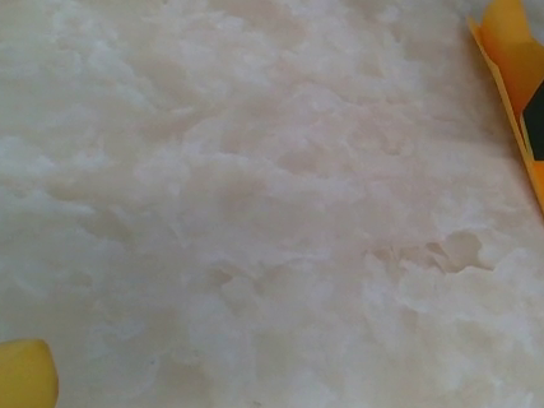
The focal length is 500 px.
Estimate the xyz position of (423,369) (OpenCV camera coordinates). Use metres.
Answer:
(0.082, 0.089, 0.269)

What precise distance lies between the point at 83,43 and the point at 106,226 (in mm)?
126

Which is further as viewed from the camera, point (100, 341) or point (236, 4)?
point (236, 4)

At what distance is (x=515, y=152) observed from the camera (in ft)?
1.18

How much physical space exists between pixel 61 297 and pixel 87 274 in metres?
0.01

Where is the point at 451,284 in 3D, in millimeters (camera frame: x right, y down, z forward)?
(108, 48, 296)

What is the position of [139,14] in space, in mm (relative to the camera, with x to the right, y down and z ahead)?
(-89, -128, 338)

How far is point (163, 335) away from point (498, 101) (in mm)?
301

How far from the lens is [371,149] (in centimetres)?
32.9

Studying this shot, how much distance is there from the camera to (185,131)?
30.4 cm

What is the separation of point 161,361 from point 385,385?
0.12 m

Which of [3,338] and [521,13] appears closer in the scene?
[3,338]

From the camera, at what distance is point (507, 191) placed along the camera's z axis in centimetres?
33.9

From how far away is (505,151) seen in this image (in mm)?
356

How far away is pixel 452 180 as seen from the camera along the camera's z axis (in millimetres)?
333

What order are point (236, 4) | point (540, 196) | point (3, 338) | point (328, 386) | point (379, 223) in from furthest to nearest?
point (236, 4)
point (540, 196)
point (379, 223)
point (328, 386)
point (3, 338)

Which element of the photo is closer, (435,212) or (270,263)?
(270,263)

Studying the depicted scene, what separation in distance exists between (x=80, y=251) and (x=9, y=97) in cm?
10.4

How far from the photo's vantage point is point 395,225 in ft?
1.00

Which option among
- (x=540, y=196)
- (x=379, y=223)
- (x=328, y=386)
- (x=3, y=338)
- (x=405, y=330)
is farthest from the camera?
(x=540, y=196)

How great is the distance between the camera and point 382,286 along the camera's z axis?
28.6cm

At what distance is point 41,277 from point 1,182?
57mm

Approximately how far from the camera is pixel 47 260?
0.829ft
